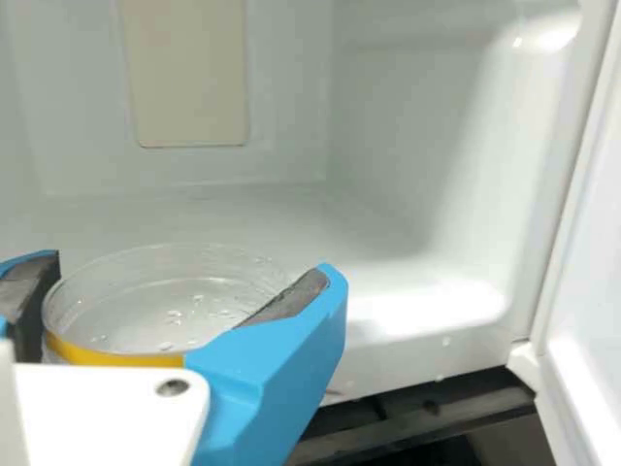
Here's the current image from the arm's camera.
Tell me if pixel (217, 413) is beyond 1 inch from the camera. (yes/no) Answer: Yes.
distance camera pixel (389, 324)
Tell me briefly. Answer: The camera is 8.6 inches from pixel (389, 324).
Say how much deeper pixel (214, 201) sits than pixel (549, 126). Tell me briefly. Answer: By about 7.3 inches.
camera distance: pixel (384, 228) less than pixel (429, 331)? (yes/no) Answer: No.
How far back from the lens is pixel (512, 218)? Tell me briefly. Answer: The camera is 8.6 inches from pixel (512, 218).
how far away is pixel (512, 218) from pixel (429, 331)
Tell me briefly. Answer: Close to 2.8 inches.
